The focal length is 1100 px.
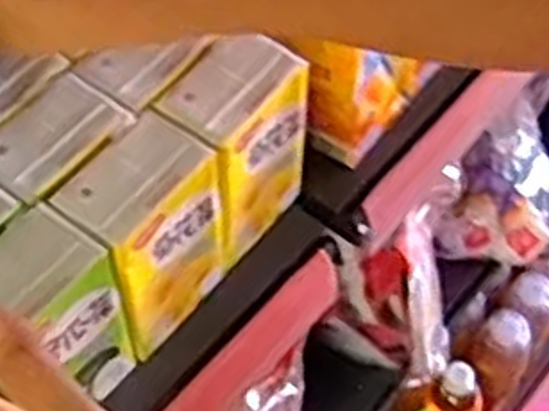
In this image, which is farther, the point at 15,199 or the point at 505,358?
the point at 505,358

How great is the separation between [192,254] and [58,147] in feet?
0.28

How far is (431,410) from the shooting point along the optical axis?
1223 millimetres

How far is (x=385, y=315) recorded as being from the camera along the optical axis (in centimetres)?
86.3

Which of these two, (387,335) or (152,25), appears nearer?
(152,25)

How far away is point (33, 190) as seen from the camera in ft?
1.57

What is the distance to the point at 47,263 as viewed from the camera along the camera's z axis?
454 millimetres

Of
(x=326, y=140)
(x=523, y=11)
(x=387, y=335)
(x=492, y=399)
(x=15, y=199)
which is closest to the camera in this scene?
(x=523, y=11)

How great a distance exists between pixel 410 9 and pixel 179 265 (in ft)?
0.56

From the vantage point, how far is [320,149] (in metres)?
0.61

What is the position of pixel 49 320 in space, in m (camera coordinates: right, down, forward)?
(-0.092, 0.047, 0.454)

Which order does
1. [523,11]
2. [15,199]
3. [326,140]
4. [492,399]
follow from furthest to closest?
1. [492,399]
2. [326,140]
3. [15,199]
4. [523,11]

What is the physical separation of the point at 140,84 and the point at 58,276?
10.5 cm

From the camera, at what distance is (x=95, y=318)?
482 millimetres

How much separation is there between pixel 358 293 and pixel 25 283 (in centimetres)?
41.9

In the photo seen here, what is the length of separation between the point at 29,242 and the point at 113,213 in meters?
0.04

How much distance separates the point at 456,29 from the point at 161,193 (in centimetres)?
14.3

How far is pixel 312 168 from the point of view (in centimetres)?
61.1

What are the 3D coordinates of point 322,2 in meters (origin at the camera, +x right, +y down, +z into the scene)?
(0.019, -0.081, 0.445)

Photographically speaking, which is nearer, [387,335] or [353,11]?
[353,11]

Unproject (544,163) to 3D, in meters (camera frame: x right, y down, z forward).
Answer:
(0.258, -0.040, 1.048)

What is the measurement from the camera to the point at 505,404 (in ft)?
4.35

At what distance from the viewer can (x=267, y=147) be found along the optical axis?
0.54 metres
